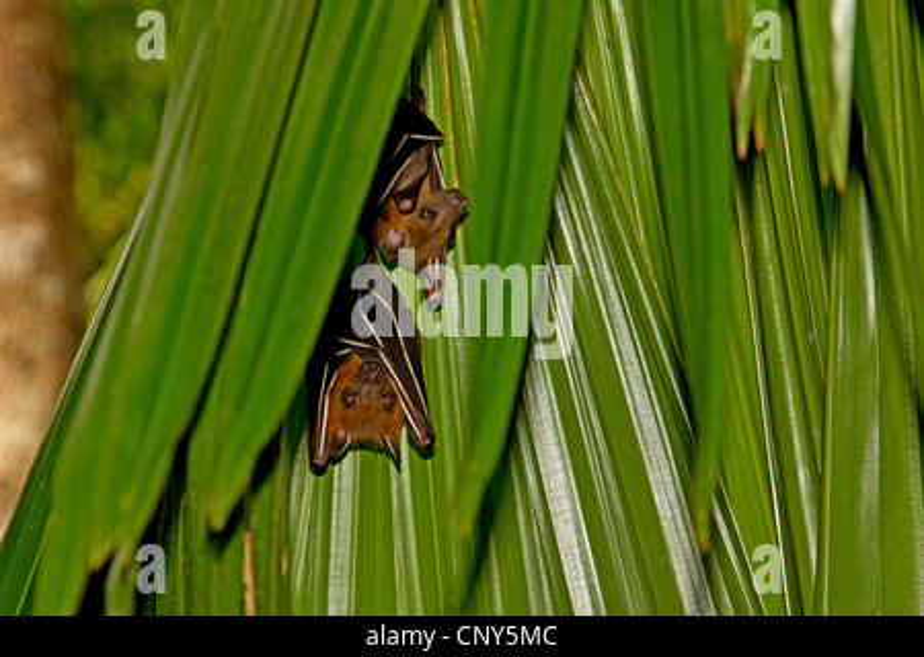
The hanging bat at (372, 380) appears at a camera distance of 68.7 centimetres.
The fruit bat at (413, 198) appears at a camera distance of 69.9 centimetres.
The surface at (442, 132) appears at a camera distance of 71.1 centimetres.
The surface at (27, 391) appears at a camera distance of 83.0 centimetres.
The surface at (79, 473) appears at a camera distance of 63.5 centimetres.
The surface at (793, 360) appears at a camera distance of 69.6 centimetres.
